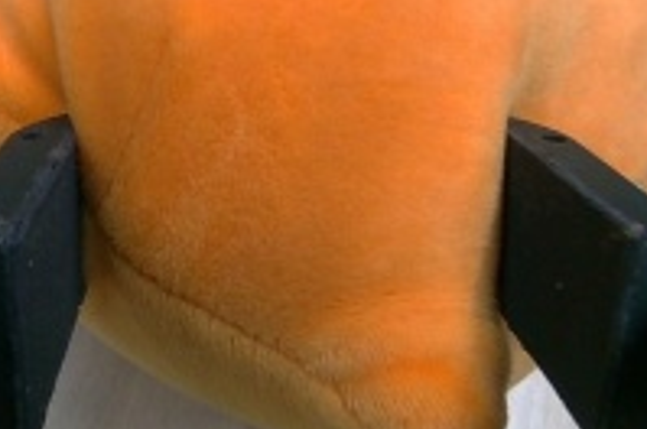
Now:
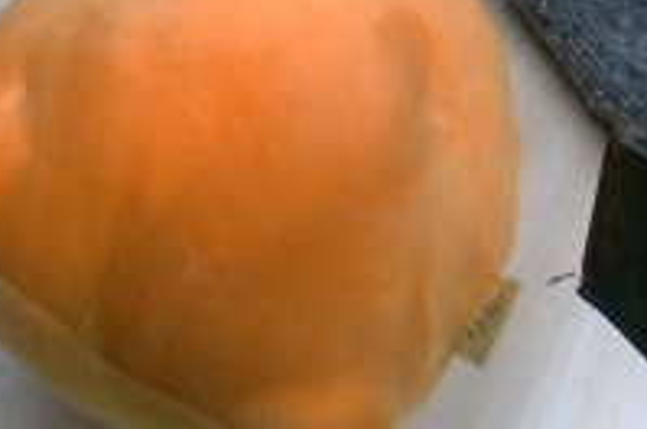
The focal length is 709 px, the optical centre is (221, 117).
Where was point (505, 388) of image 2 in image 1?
hidden
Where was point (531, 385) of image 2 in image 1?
hidden
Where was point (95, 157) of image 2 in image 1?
moved
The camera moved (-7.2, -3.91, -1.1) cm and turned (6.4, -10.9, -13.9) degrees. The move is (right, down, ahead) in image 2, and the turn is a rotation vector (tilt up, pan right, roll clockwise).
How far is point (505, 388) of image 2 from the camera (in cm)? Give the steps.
Match in image 1: hidden, so can't triangulate
Depth ≈ 19.1 cm
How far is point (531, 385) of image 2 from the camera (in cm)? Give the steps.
Match in image 1: hidden, so can't triangulate
Depth ≈ 19.2 cm
